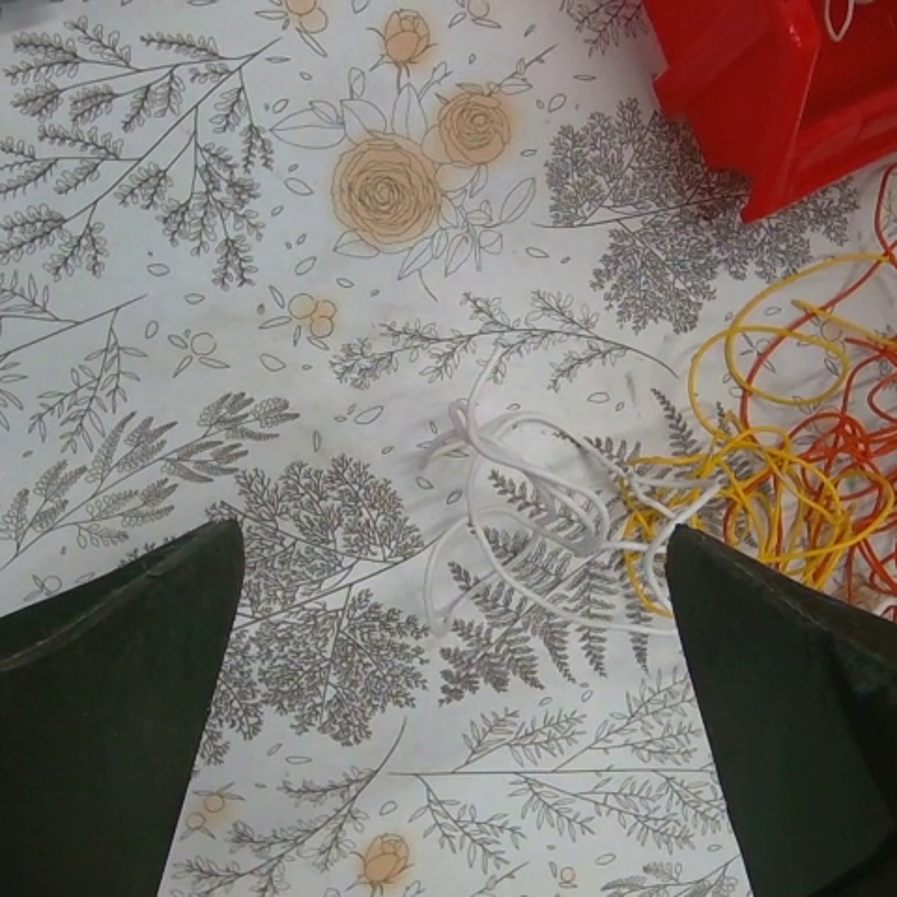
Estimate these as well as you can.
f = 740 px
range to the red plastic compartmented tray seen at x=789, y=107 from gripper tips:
178 mm
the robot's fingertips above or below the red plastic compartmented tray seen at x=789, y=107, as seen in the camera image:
below
